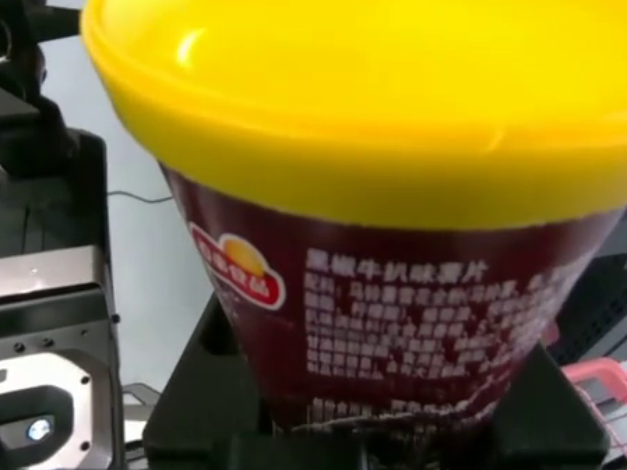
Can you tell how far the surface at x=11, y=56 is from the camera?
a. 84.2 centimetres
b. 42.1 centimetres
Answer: b.
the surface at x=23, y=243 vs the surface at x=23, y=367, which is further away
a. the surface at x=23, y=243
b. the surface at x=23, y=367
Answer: a.
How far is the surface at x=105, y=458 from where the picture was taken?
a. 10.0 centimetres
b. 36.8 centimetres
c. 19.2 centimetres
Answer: b.
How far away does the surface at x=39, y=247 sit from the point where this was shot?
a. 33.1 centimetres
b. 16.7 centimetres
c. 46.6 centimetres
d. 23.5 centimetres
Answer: c.
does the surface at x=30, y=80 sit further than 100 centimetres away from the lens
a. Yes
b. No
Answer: b.
